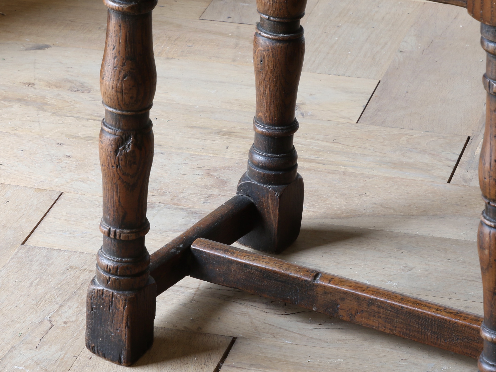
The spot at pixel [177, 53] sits 226 cm from the camera.
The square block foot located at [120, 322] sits 152 cm from the camera.
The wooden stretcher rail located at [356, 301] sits 152 cm from the camera.
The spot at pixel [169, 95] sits 212 cm from the camera.
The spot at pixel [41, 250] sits 172 cm from the camera.
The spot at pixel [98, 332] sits 153 cm from the camera.
